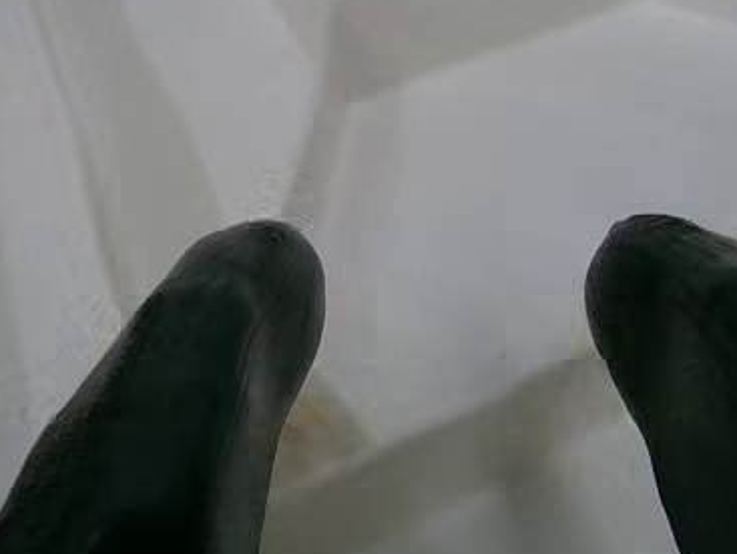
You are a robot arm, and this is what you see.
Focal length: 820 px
Prompt: Estimate how far from the lens the point at (65, 422) is. [mm] Use a full sentence.
Response: The image puts the point at (65, 422) at a depth of 66 millimetres.

Prompt: How far does the camera sit from the point at (243, 330)? [mm] Use a full sentence.
Response: From where the picture was taken, the point at (243, 330) is about 72 millimetres away.

Prompt: which of the point at (691, 494) and the point at (412, 155) does the camera see from farther away
Use a full sentence.
Response: From the camera's viewpoint, the farther of the point at (691, 494) and the point at (412, 155) is the point at (412, 155).

Prompt: distance from the point at (691, 494) to the point at (412, 155)? [mm] Use a full sentence.
Response: A string stretched from the point at (691, 494) to the point at (412, 155) would measure 116 millimetres.

Prompt: Is the point at (266, 278) less than 100 millimetres from the camera? Answer yes or no.
Response: Yes

